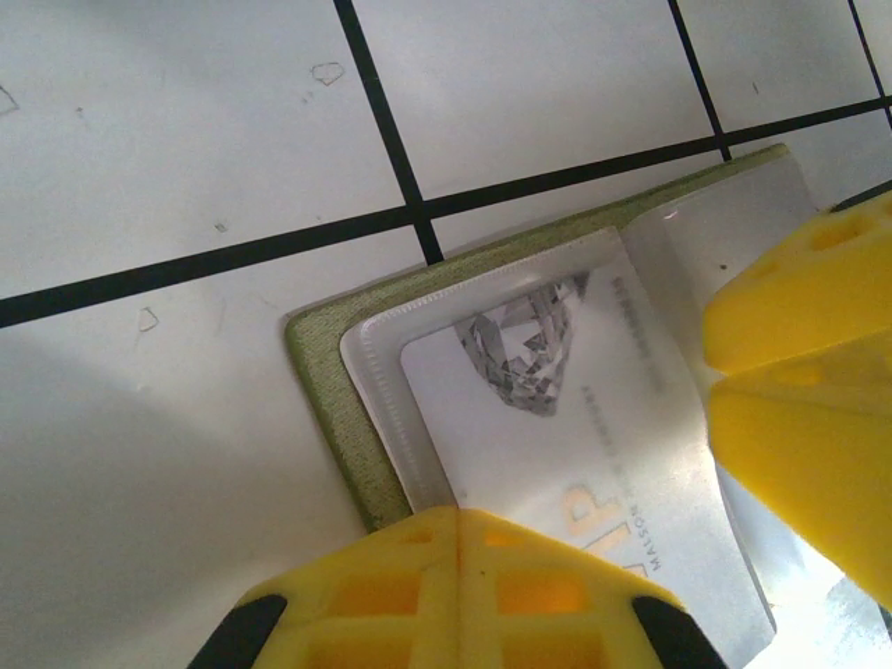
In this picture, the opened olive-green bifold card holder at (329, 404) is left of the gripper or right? left
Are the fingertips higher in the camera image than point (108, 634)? yes
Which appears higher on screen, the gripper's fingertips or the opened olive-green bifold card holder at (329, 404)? the opened olive-green bifold card holder at (329, 404)
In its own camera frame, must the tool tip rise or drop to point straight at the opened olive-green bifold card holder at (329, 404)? up
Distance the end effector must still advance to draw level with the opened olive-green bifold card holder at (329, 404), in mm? 10
